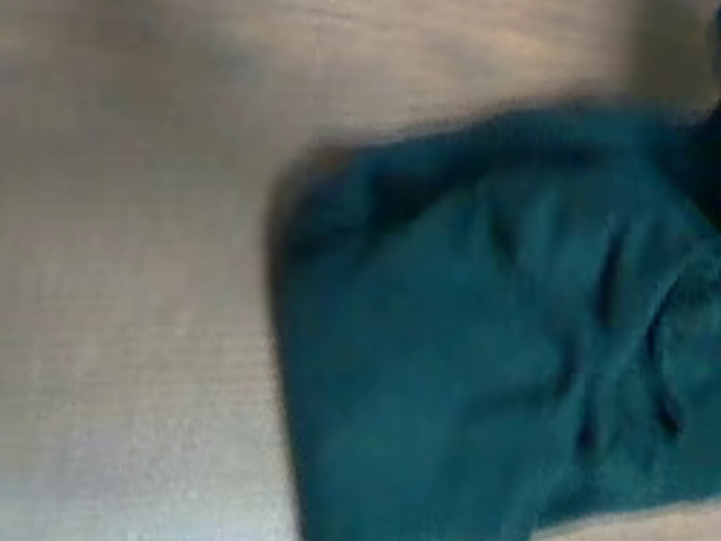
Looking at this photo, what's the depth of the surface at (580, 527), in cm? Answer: Somewhere near 32.3 cm.
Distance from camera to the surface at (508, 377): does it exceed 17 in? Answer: No.
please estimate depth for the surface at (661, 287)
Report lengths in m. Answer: That's 0.304 m.
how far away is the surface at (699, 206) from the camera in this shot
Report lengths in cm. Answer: Roughly 31.3 cm.
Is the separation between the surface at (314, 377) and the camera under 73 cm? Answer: Yes.
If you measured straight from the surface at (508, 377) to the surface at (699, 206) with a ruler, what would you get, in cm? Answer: I get 8.4 cm.
